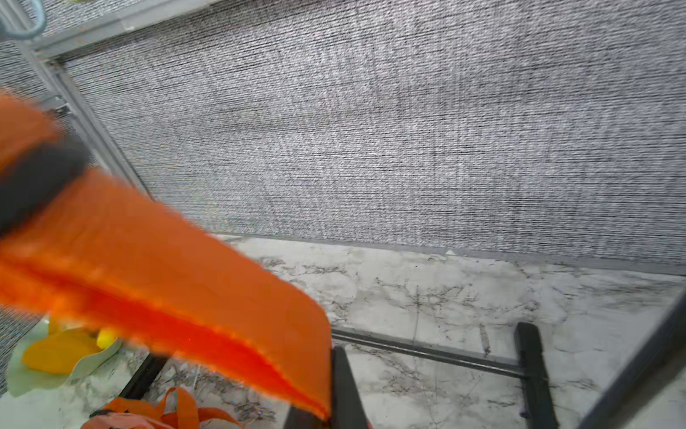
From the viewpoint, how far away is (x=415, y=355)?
43.1 cm

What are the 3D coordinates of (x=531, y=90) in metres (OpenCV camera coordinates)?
(0.254, -0.157, 0.392)

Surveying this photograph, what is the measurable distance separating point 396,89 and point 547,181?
0.274 meters

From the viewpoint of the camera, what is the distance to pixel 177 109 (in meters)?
0.571

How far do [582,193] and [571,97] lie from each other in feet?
0.488

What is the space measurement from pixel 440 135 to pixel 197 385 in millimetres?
554

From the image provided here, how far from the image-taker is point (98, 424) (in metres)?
0.377

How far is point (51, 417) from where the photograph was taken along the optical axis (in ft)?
1.517

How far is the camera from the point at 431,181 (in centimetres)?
51.9

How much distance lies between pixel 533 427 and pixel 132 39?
32.27 inches

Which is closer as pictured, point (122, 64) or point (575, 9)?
point (575, 9)

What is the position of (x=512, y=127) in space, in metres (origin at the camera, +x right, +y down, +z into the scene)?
(0.249, -0.121, 0.428)

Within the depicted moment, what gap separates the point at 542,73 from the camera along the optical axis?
0.377 m

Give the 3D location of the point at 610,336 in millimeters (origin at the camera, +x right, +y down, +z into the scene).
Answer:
(357, 152, 405)

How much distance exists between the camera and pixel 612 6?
12.64 inches

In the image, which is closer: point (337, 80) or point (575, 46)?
point (575, 46)

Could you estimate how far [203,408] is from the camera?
1.326 ft

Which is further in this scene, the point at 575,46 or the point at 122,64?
the point at 122,64

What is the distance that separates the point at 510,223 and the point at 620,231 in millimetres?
148

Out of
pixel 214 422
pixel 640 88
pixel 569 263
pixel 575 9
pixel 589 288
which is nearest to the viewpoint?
pixel 575 9

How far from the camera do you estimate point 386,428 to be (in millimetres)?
373

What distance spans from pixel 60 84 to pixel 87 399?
603 millimetres

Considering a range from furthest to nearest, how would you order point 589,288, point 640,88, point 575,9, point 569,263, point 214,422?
1. point 569,263
2. point 589,288
3. point 214,422
4. point 640,88
5. point 575,9
